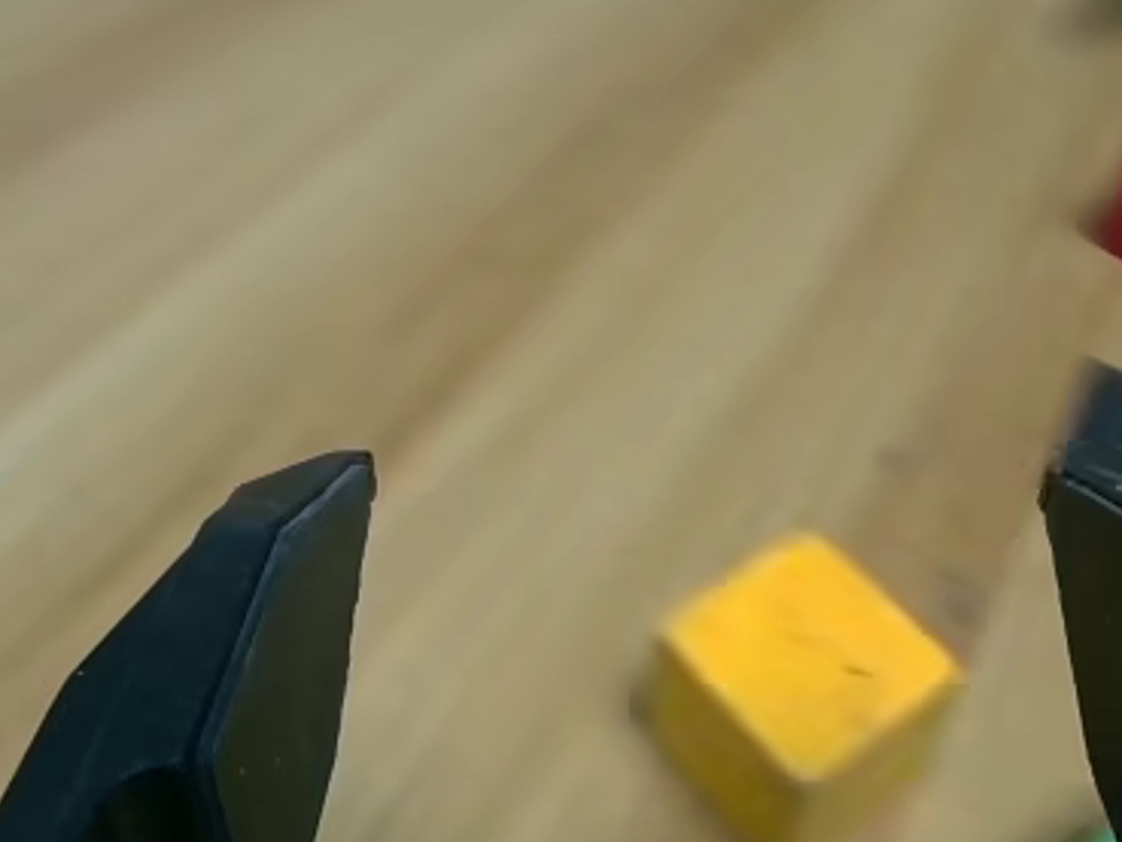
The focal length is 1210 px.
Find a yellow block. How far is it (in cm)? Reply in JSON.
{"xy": [798, 694], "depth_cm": 20.2}
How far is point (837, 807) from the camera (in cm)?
20.7
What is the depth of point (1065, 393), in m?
0.310
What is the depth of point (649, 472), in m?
0.289
